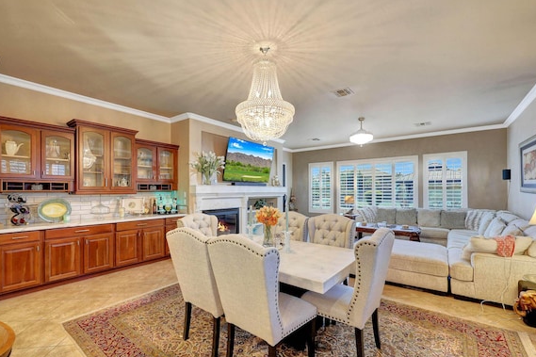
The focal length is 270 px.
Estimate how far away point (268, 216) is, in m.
2.590
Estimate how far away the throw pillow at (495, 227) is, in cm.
412.5
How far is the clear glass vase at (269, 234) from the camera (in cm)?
272.1
